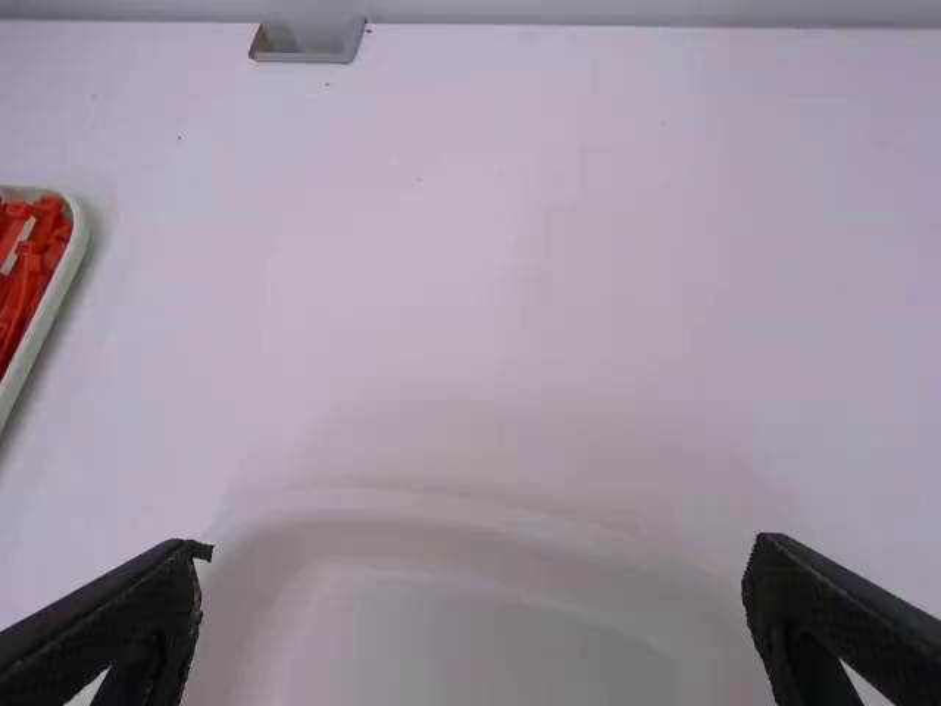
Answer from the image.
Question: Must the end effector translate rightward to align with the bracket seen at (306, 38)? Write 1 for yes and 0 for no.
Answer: 0

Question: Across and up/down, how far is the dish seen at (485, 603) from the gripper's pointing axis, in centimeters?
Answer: right 0.4 cm; down 9.1 cm

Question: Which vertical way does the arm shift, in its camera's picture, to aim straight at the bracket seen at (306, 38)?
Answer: up

